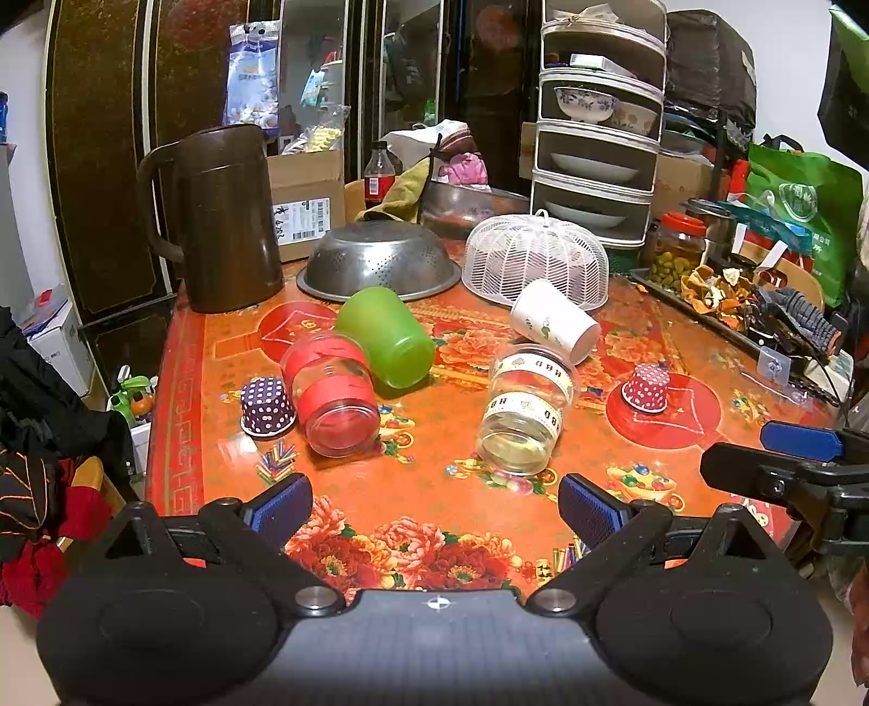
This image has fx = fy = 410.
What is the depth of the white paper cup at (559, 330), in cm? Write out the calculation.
Real span ≈ 9.6 cm
Opposite edges: (518, 295), (589, 355)
Span in the image = sqrt((589 - 518)^2 + (355 - 295)^2) = 93 px
Depth = focal length * real span / span in the image = 410 * 9.6 / 93 = 42.3 cm
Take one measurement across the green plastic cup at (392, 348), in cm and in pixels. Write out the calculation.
Real span ≈ 10.1 cm
Opposite edges: (352, 296), (419, 383)
Span in the image = sqrt((419 - 352)^2 + (383 - 296)^2) = 110 px
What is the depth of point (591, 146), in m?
0.558
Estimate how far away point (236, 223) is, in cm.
46.0
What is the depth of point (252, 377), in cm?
37.8
